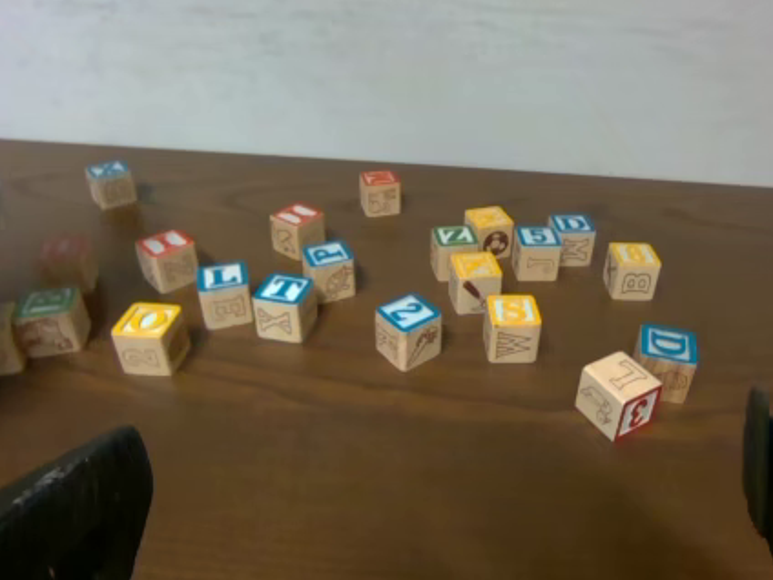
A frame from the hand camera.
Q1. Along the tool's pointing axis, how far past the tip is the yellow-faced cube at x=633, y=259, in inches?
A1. Projected onto the approach axis, the distance from the fingertips to the yellow-faced cube at x=633, y=259 comes to 11.8 inches.

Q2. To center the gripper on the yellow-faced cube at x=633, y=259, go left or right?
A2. To grasp the yellow-faced cube at x=633, y=259, the jaws have to slide right.

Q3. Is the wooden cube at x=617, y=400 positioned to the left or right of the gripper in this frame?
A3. Measured against the claw, the wooden cube at x=617, y=400 lies right.

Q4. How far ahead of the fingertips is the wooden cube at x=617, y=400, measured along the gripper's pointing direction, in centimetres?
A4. Projected onto the approach axis, the distance from the fingertips to the wooden cube at x=617, y=400 comes to 17.4 centimetres.

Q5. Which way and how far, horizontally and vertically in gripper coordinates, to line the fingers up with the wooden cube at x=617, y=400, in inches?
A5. The sideways and vertical offset from the gripper's axis to the wooden cube at x=617, y=400 is 3.4 inches to the right and 4.6 inches down.

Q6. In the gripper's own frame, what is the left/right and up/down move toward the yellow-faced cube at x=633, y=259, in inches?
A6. Aligning the claw with the yellow-faced cube at x=633, y=259 in the tool frame takes 5.1 inches to the right and 3.8 inches down.

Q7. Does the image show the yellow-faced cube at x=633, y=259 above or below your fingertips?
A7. In the image, the yellow-faced cube at x=633, y=259 is above the fingertips.

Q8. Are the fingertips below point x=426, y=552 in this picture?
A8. No.

